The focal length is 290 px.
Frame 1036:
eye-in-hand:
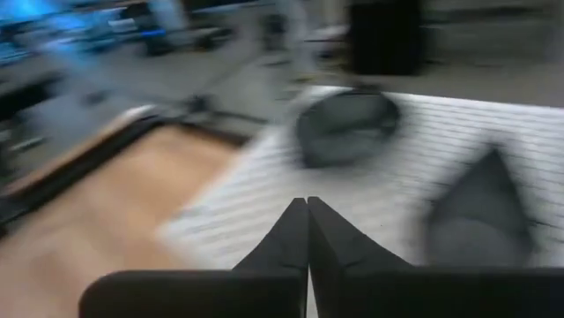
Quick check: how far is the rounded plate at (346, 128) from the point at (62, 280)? 0.41 m
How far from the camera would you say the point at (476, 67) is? 2.04 m
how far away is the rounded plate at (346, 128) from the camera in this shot 0.21 m
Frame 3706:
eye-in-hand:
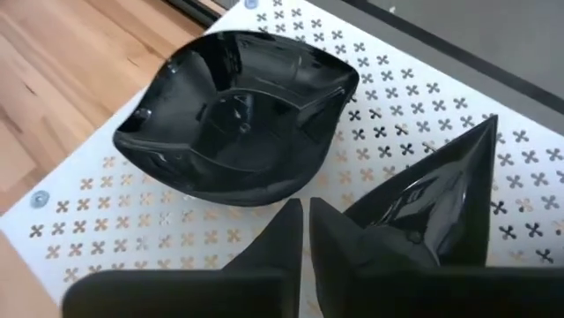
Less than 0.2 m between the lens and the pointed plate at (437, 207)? yes
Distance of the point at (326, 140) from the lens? 0.13 m
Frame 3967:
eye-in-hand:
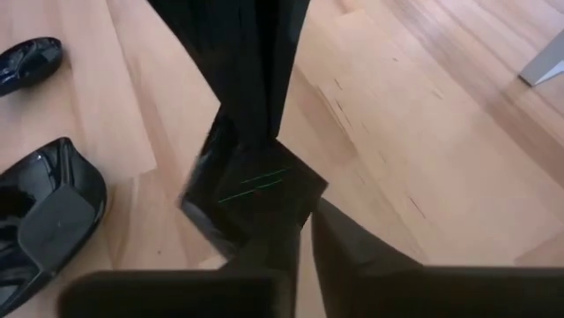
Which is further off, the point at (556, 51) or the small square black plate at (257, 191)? the point at (556, 51)
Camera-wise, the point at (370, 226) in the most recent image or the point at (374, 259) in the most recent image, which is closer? the point at (374, 259) in the most recent image
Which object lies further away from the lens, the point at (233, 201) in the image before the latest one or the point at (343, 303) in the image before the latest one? the point at (233, 201) in the image before the latest one
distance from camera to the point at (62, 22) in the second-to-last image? 0.39 m
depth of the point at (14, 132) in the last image 0.23 m
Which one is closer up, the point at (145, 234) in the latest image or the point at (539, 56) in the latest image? the point at (145, 234) in the latest image
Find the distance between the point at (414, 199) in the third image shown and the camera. 0.20 m
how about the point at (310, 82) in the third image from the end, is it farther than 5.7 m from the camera no
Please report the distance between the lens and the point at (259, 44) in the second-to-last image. 0.14 m
